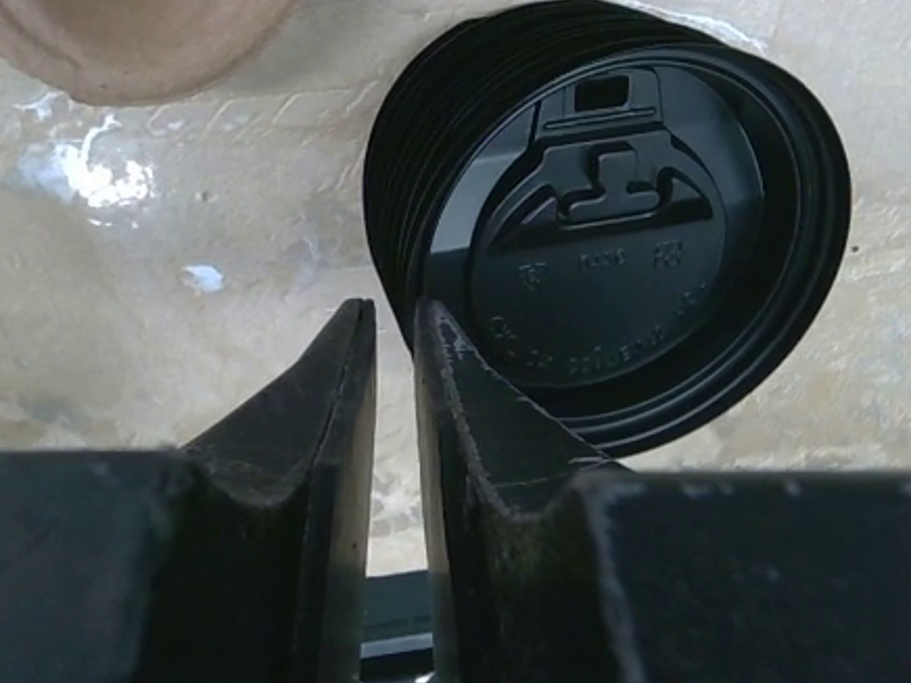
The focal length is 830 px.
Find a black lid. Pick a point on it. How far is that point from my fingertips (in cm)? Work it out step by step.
Where the fingertips would meet: pixel (395, 320), depth ~ 14.9 cm
Black lid: pixel (617, 193), depth ~ 16.3 cm
Forward = object depth - fingertip depth = 16.3 - 14.9 = 1.4 cm
Right of the fingertips ~ 4.4 cm
Down from the fingertips ~ -2.4 cm
Distance = sqrt(forward**2 + right**2 + down**2) = sqrt(1.4**2 + 4.4**2 + (-2.4)**2) = 5.2 cm
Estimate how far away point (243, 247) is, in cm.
21.9
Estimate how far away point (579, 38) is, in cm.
15.2
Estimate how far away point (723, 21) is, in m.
0.212
